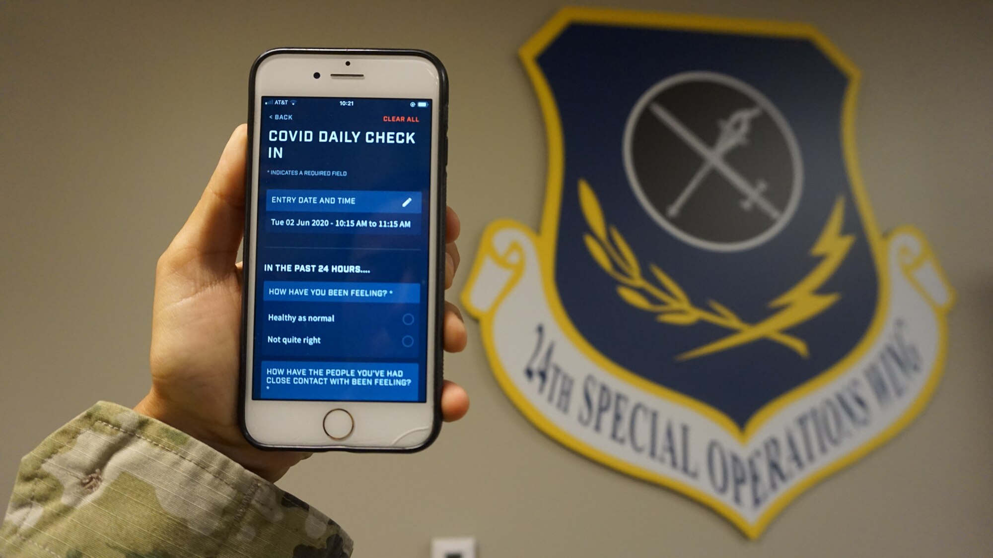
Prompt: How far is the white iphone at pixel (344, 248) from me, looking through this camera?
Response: about 250 millimetres

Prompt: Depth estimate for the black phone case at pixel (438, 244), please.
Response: about 249 millimetres

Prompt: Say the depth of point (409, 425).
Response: about 241 millimetres

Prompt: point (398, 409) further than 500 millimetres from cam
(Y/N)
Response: N

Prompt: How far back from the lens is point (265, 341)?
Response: about 246 millimetres

